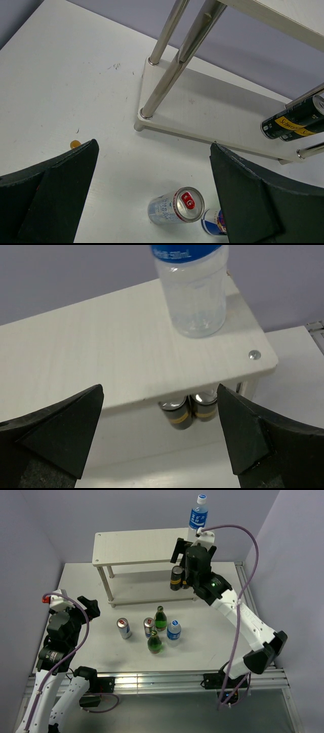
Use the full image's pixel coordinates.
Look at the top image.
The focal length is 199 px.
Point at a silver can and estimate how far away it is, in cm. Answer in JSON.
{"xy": [175, 206], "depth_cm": 29.6}
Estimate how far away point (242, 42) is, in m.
0.609
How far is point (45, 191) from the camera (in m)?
0.084
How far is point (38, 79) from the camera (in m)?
0.441
